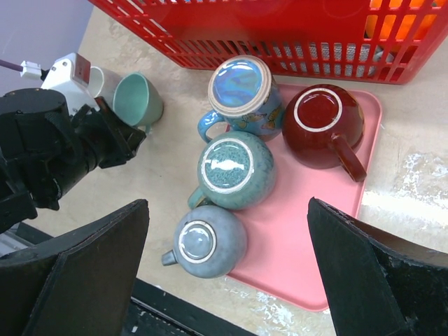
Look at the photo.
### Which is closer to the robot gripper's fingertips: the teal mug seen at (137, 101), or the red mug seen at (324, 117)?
red mug

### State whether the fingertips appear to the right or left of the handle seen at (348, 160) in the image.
left

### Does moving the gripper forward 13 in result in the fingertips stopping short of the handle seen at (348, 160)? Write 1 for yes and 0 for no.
0

